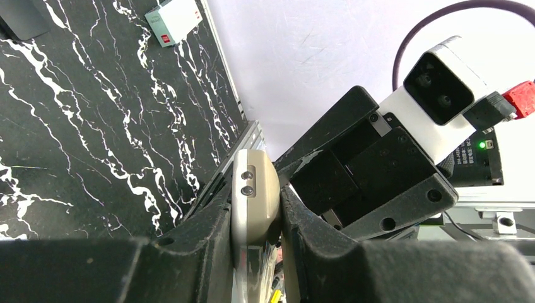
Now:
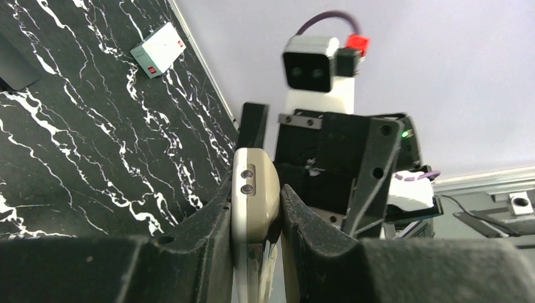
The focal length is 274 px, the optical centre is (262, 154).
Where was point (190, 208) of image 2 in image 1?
[187, 187]
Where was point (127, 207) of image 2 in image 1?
[125, 180]
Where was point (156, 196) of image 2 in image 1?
[155, 171]
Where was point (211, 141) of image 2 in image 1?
[215, 121]
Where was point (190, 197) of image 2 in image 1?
[188, 176]
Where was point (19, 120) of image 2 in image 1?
[22, 73]
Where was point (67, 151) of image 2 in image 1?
[70, 114]
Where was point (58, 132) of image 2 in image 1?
[63, 92]
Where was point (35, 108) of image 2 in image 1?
[40, 63]
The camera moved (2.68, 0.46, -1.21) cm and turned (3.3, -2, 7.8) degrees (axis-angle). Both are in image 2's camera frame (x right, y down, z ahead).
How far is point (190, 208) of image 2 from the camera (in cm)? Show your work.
Match in image 1: (187, 187)
Lens distortion: small
Without the rotation = (187, 187) rotated by (-3.3, 2, -7.8) degrees = (203, 212)
Disparity in x = 203 - 190 = 13 px
Pixels from centre = 203 - 262 = -59 px
Depth = (focal length × move right - pixels from centre × move ahead) / disparity = (274 × 2.68 - (-59) × (-1.21)) / 13 = (734.32 - 71.39) / 13 = 662.93 / 13 = 51.0 cm
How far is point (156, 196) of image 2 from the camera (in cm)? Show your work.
Match in image 1: (155, 171)
Lens distortion: small
Without the rotation = (155, 171) rotated by (-3.3, 2, -7.8) degrees = (170, 200)
Disparity in x = 170 - 156 = 14 px
Pixels from centre = 170 - 262 = -92 px
Depth = (focal length × move right - pixels from centre × move ahead) / disparity = (274 × 2.68 - (-92) × (-1.21)) / 14 = (734.32 - 111.32) / 14 = 623 / 14 = 44.5 cm
